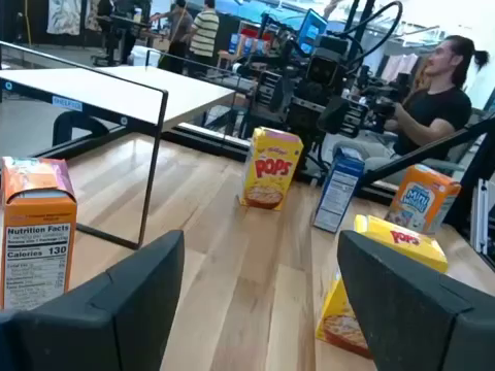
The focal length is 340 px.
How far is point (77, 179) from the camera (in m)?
0.493
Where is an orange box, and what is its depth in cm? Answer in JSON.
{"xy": [39, 204], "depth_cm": 20.0}
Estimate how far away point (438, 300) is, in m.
0.062
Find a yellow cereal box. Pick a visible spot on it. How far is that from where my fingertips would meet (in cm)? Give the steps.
Where the fingertips would meet: at (266, 247), depth: about 11.0 cm
Yellow cereal box: at (275, 148), depth: about 51.7 cm
Forward = object depth - fingertip depth = 51.7 - 11.0 = 40.7 cm
Right of the fingertips: about 5.2 cm
Down from the fingertips: about -8.0 cm
Straight-line distance = sqrt(forward^2 + right^2 + down^2) = sqrt(40.7^2 + 5.2^2 + (-8.0)^2) = 41.8 cm
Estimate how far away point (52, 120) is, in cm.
325.1
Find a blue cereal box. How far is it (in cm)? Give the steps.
Pixel: (347, 171)
Edges: (323, 229), (351, 157)
Size in pixels = sqrt((351 - 323)^2 + (229 - 157)^2) = 77 px
Real size: about 12.3 cm
Distance = focal length * real size / size in pixels = 340 * 12.3 / 77 = 54.3 cm
